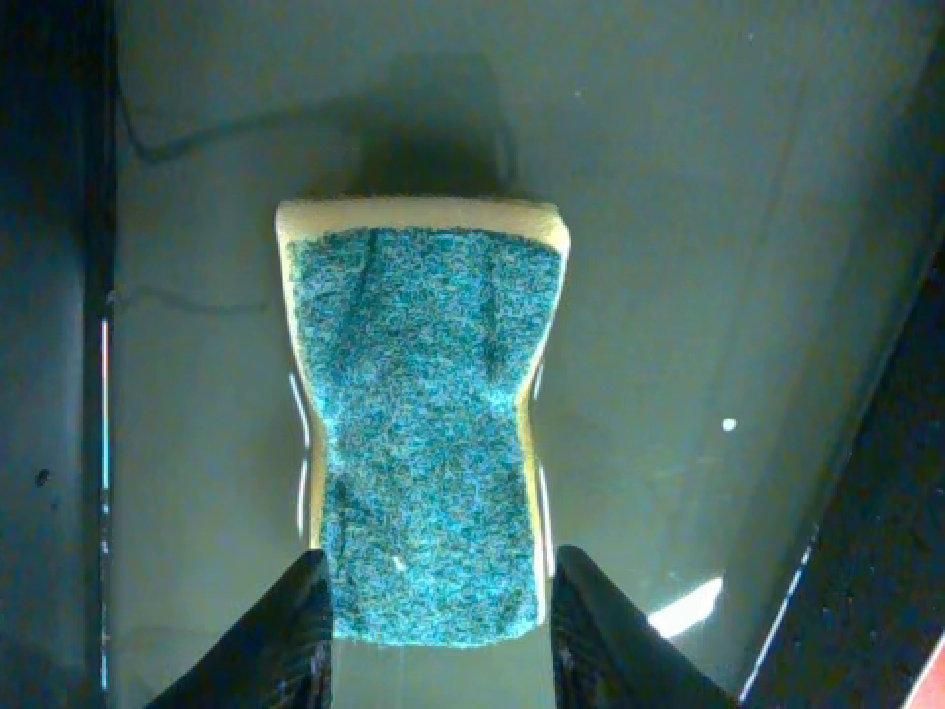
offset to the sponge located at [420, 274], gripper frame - left by 0 centimeters, then up by 4 centimeters, then forward by 4 centimeters
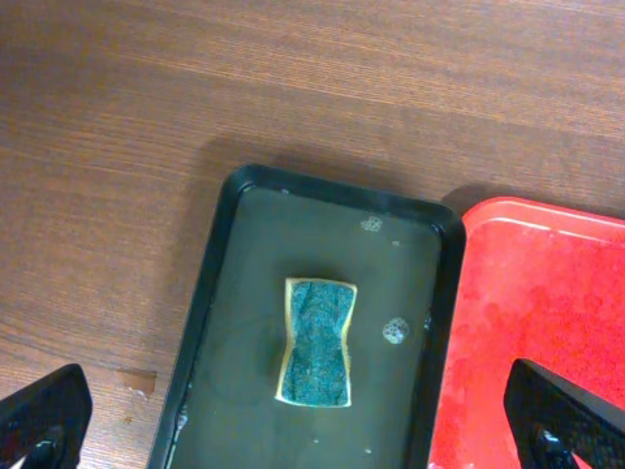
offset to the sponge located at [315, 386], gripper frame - right by 1 centimeter, then down by 16 centimeters, then forward by 16 centimeters
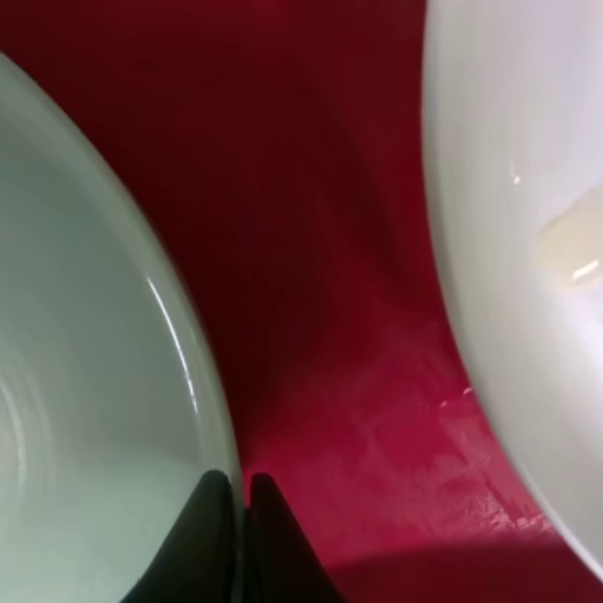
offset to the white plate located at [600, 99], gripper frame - right by 5 centimeters, then up by 7 centimeters, then forward by 0 centimeters
